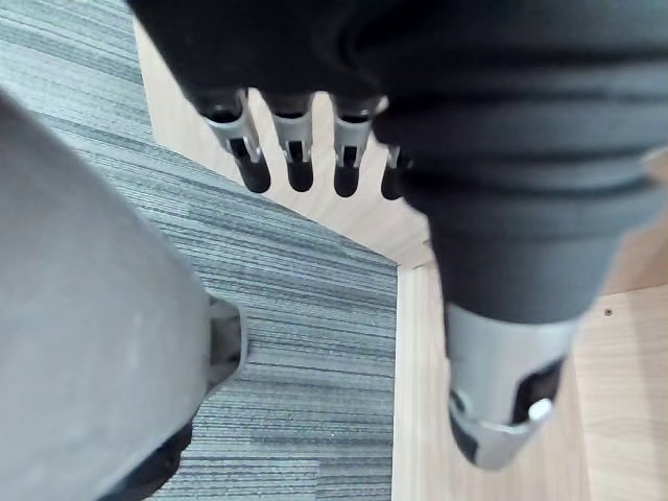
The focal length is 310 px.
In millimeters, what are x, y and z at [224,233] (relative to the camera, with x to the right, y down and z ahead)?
(-178, -39, 478)

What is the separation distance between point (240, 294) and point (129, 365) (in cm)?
38.3

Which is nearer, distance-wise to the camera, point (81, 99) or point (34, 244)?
point (34, 244)

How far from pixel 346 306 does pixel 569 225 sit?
48.5cm

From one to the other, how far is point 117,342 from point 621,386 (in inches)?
27.07

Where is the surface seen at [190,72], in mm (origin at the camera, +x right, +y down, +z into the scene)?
(-33, -40, 68)

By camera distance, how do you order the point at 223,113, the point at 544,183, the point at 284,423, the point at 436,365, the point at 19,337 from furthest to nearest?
the point at 436,365
the point at 284,423
the point at 223,113
the point at 19,337
the point at 544,183

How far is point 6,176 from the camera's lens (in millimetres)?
66

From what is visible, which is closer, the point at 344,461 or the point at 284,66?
the point at 284,66

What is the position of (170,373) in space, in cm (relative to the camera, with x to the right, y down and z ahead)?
(-5.8, 3.9, 10.7)

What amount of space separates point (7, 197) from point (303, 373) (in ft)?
1.440

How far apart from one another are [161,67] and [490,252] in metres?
0.358

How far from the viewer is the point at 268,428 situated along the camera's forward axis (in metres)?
0.428

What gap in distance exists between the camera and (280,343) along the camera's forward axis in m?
0.464

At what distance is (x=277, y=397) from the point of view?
44.2 cm

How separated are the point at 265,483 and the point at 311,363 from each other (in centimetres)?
15.8

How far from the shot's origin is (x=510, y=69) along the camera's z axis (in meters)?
0.038

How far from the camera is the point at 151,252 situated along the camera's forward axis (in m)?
0.120

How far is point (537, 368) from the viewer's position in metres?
0.051

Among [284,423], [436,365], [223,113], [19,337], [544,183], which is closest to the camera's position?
[544,183]

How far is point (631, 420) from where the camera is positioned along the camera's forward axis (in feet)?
1.594

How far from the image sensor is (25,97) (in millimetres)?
427
